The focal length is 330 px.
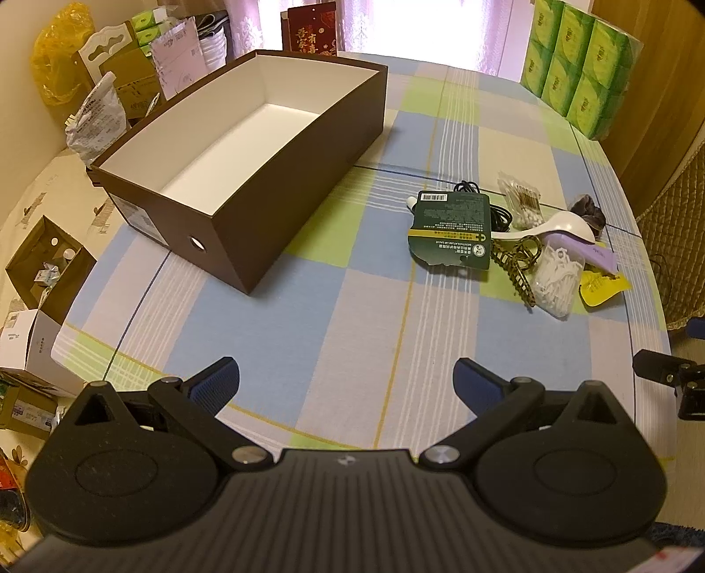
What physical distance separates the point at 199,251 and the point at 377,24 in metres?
1.57

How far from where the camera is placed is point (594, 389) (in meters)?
0.07

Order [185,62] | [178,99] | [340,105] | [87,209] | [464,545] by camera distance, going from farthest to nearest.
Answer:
[185,62]
[87,209]
[178,99]
[340,105]
[464,545]

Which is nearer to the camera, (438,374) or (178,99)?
(438,374)

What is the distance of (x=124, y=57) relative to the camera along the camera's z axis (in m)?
0.78

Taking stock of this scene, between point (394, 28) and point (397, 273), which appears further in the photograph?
point (394, 28)

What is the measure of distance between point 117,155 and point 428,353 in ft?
1.46

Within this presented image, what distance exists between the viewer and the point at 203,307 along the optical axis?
0.33m

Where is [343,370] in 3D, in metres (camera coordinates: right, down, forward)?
(-0.002, 0.083, 0.296)

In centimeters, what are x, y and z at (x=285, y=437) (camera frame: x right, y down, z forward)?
(-5.3, 13.7, 26.3)

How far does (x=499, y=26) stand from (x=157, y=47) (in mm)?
1457

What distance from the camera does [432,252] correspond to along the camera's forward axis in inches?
13.59

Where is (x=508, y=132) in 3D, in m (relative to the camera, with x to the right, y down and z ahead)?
(0.297, -0.273, 0.506)

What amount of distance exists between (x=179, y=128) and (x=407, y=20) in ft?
4.62

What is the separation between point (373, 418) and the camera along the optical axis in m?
0.27

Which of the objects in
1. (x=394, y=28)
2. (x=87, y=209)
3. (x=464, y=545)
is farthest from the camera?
(x=394, y=28)

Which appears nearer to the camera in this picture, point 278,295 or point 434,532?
point 434,532

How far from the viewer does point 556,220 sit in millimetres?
353

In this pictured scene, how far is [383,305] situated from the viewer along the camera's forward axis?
1.091ft

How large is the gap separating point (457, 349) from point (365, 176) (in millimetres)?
262

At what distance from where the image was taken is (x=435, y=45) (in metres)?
1.28

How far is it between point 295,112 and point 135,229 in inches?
13.28

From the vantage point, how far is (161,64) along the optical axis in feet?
2.88
